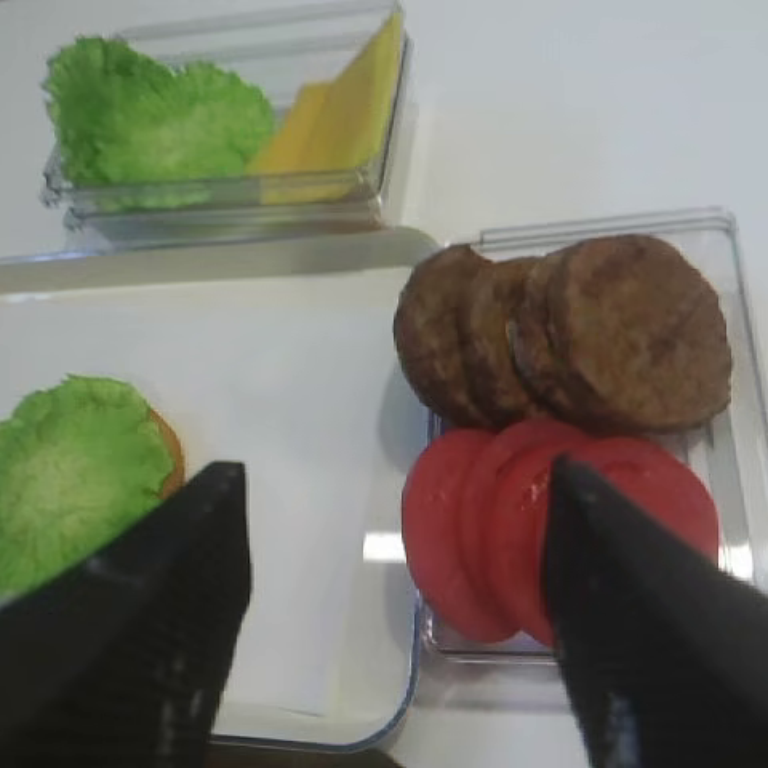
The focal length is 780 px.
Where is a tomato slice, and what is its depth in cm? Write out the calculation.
Position in the image: (431, 503)
Edges: (440, 438), (467, 638)
Apparent span = √((467 - 440)² + (638 - 438)²) = 202 px
True span ≈ 7.7 cm
Distance from the camera = focal length × true span / apparent span = 780 × 7.7 / 202 = 29.7 cm
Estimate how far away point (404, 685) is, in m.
0.33
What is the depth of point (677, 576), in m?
0.08
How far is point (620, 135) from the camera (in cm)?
44.6
